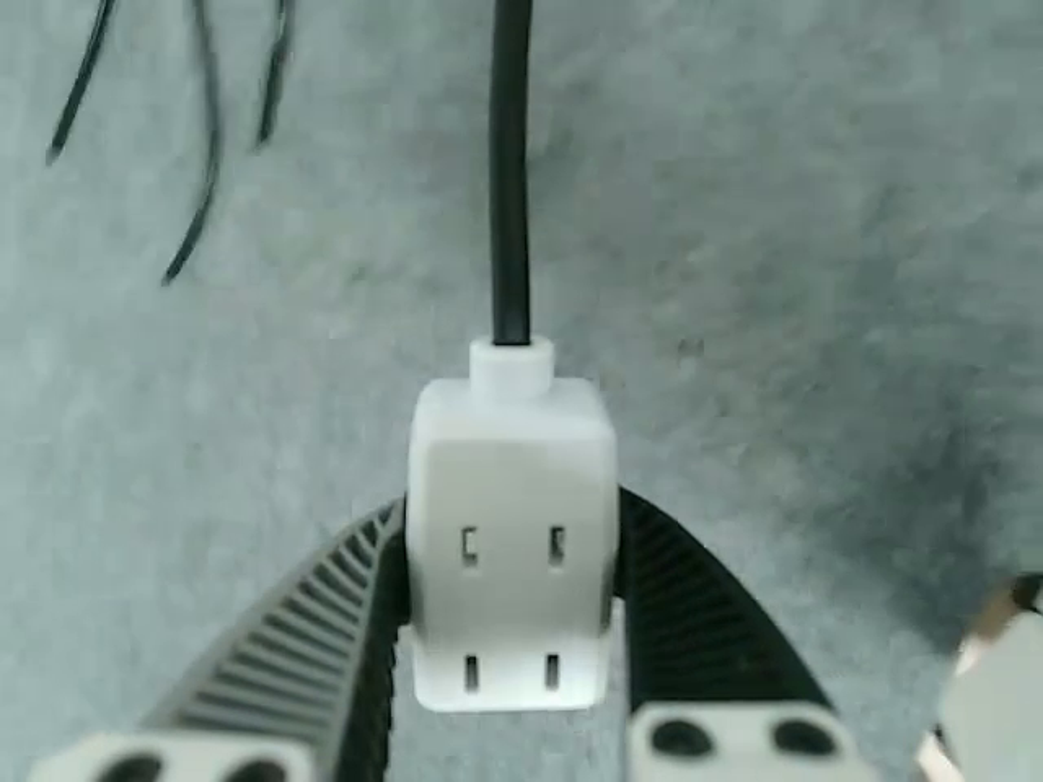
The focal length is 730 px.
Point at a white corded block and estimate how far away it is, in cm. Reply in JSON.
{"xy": [512, 509], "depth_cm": 10.8}
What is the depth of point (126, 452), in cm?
34.0
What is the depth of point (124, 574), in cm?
35.6
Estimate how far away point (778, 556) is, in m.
0.253
